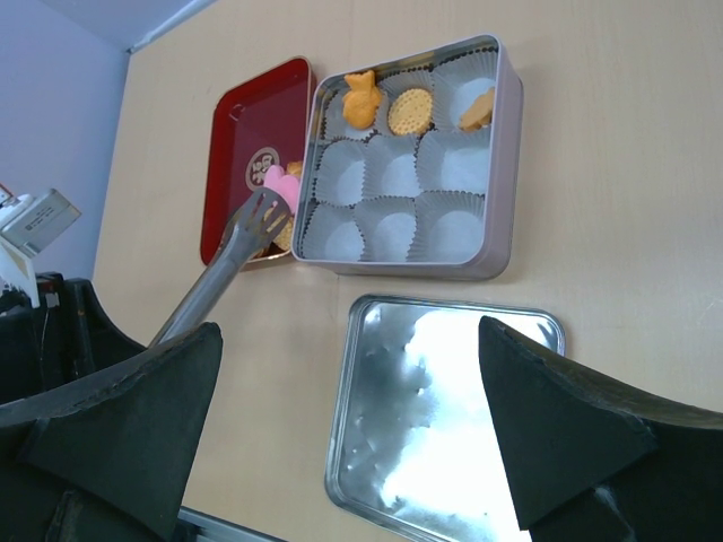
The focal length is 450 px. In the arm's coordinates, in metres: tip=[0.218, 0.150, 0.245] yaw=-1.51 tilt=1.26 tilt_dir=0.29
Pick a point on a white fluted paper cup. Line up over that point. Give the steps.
White fluted paper cup: at (450, 217)
Spot straight below the gripper: (535, 376)
Gap right in the image ~ -0.048 m
Gap up in the image ~ 0.131 m
Image right, in the arm's axes = (cos(yaw), sin(yaw)) = (cos(-1.51), sin(-1.51)) = (0.061, -0.998)
Image up, in the arm's axes = (-sin(yaw), cos(yaw)) = (0.998, 0.061)
Move = gap right * image right + gap up * image up = -0.048 * (0.061, -0.998) + 0.131 * (0.998, 0.061) = (0.128, 0.056) m
Goal = tip + move = (0.218, 0.150) + (0.128, 0.056) = (0.346, 0.206) m
Length of the move = sqrt(0.128**2 + 0.056**2) = 0.140 m
Already lined up (within 0.02 m)? 0.140 >= 0.02, so no
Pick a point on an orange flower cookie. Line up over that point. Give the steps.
Orange flower cookie: at (363, 98)
Spot straight below the gripper: (535, 376)
Gap right in the image ~ -0.110 m
Gap up in the image ~ 0.256 m
Image right, in the arm's axes = (cos(yaw), sin(yaw)) = (cos(-1.51), sin(-1.51)) = (0.061, -0.998)
Image up, in the arm's axes = (-sin(yaw), cos(yaw)) = (0.998, 0.061)
Move = gap right * image right + gap up * image up = -0.110 * (0.061, -0.998) + 0.256 * (0.998, 0.061) = (0.249, 0.125) m
Goal = tip + move = (0.218, 0.150) + (0.249, 0.125) = (0.467, 0.275) m
Length of the move = sqrt(0.249**2 + 0.125**2) = 0.279 m
Already lined up (within 0.02 m)? 0.279 >= 0.02, so no
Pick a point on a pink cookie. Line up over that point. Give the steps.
Pink cookie: at (282, 183)
Spot straight below the gripper: (535, 376)
Gap right in the image ~ -0.227 m
Gap up in the image ~ 0.213 m
Image right, in the arm's axes = (cos(yaw), sin(yaw)) = (cos(-1.51), sin(-1.51)) = (0.061, -0.998)
Image up, in the arm's axes = (-sin(yaw), cos(yaw)) = (0.998, 0.061)
Move = gap right * image right + gap up * image up = -0.227 * (0.061, -0.998) + 0.213 * (0.998, 0.061) = (0.199, 0.240) m
Goal = tip + move = (0.218, 0.150) + (0.199, 0.240) = (0.417, 0.390) m
Length of the move = sqrt(0.199**2 + 0.240**2) = 0.312 m
Already lined up (within 0.02 m)? 0.312 >= 0.02, so no
